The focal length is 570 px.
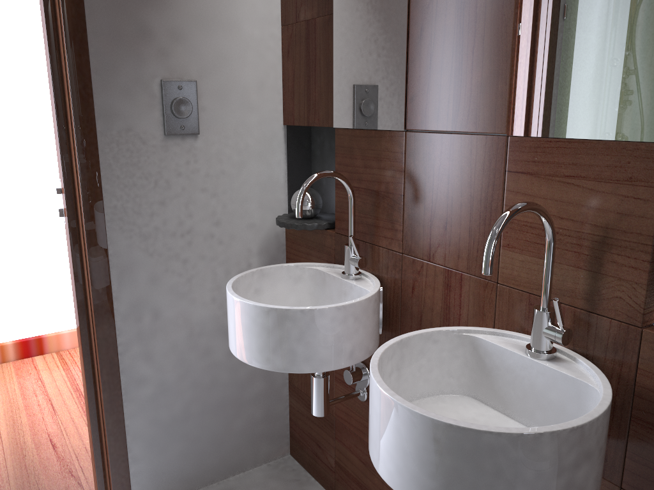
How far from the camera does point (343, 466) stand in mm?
1893

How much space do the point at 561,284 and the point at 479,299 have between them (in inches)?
8.7

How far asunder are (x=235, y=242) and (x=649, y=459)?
133 centimetres

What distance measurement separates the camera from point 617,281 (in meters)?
1.01

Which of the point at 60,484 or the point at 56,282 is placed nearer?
the point at 60,484

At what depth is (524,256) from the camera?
3.84ft

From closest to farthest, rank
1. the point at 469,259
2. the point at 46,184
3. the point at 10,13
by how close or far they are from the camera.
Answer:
the point at 469,259 < the point at 10,13 < the point at 46,184

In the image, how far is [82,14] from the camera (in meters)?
1.53

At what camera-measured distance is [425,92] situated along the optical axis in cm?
135

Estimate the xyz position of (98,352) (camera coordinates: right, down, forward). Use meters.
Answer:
(-0.70, 0.33, 1.73)

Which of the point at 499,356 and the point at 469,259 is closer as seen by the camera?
the point at 499,356

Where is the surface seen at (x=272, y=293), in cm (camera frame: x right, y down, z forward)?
(-17, 15, 171)

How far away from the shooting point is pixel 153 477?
1920 millimetres

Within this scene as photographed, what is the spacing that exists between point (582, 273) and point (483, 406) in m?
0.35

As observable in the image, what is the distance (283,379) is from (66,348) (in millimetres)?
1678

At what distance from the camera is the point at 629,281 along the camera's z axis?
991 millimetres

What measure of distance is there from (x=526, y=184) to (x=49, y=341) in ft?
9.38

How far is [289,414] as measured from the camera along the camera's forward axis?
2.18m

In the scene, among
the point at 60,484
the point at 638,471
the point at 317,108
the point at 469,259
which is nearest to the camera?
the point at 638,471

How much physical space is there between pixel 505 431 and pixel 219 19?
146cm

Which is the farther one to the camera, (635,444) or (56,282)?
(56,282)

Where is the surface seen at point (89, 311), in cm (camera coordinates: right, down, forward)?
(-73, 20, 174)

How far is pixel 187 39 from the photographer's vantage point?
1.70 meters
